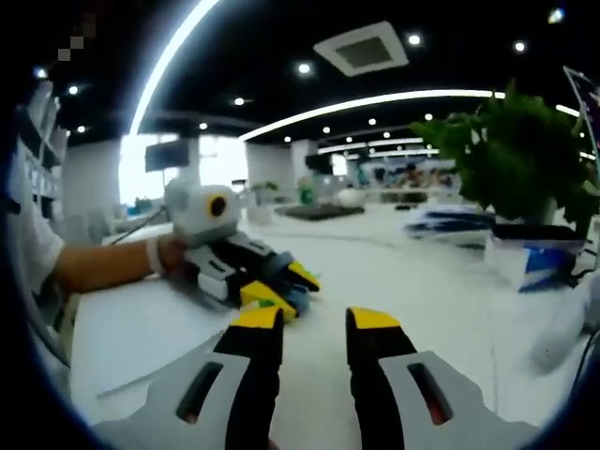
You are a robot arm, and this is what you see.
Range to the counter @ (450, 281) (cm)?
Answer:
It's roughly 18.2 cm from the lens.
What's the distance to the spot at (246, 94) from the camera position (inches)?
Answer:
Depth: 127.4 in.
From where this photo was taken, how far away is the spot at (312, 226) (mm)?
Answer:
I'd estimate 572 mm.
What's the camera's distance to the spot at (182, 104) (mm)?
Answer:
Roughly 2914 mm.
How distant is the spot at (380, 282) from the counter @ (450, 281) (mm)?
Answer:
approx 88 mm
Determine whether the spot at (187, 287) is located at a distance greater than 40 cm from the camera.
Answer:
nope
